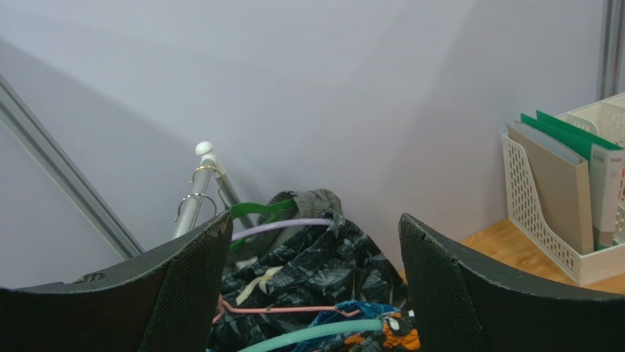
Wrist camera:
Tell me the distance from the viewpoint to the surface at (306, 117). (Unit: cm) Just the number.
67.1

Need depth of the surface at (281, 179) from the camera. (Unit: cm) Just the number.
71.6

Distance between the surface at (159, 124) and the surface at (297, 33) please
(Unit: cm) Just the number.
31.9

